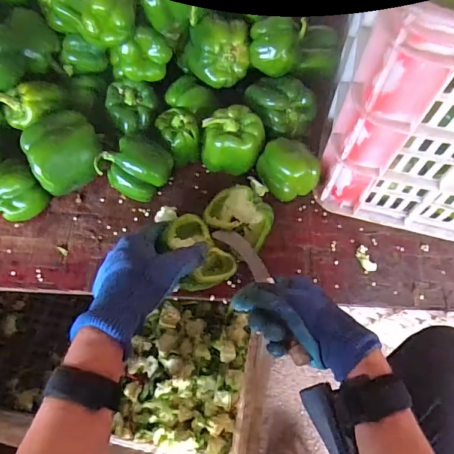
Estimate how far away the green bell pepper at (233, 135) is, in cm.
52.3
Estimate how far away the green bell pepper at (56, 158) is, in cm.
52.4
